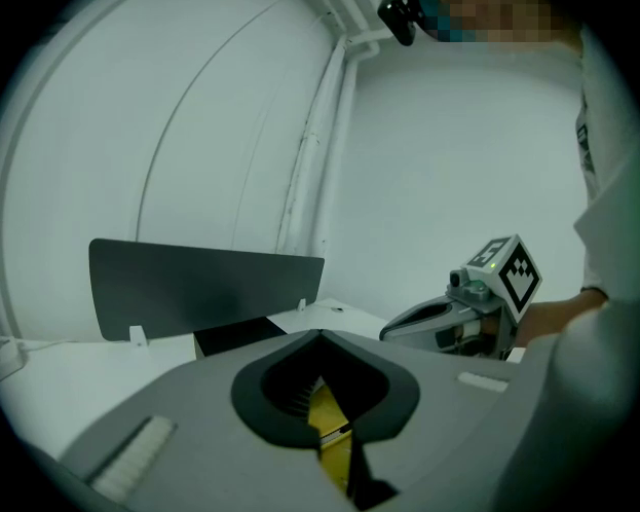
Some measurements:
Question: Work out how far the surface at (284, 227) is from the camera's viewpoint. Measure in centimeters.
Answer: I'd estimate 64.5 centimeters.

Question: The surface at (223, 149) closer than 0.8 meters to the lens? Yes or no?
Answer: yes

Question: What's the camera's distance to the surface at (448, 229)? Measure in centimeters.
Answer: 62.9 centimeters or so.

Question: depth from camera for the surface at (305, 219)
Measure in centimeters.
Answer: The camera is 79.9 centimeters from the surface at (305, 219).

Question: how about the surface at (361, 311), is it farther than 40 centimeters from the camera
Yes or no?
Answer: yes

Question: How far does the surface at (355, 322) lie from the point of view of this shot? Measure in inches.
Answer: Its depth is about 27.2 inches.

